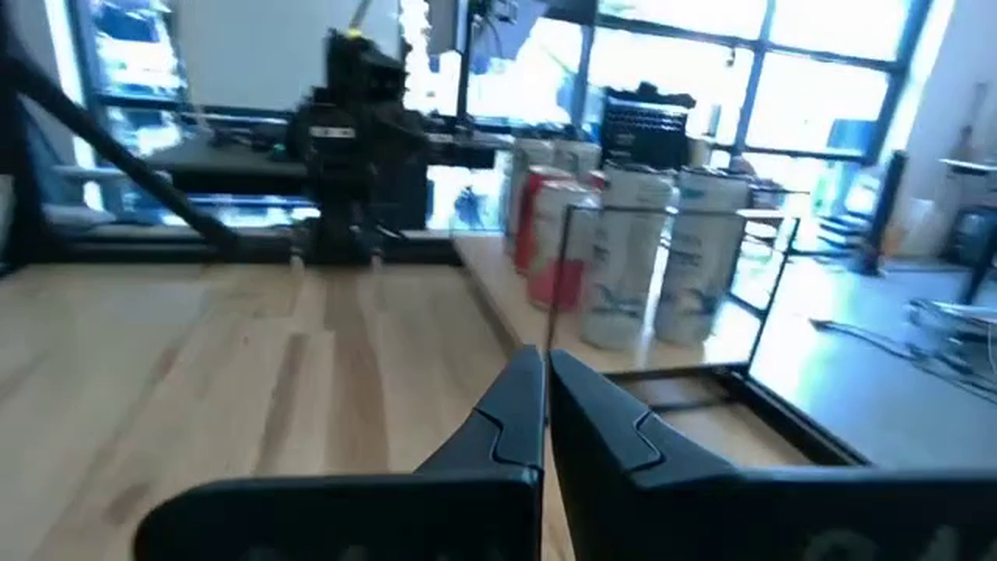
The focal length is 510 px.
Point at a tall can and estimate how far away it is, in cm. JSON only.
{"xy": [639, 187], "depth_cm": 39.4}
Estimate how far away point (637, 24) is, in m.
3.64
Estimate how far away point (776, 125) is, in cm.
412.3
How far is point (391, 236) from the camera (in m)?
0.78
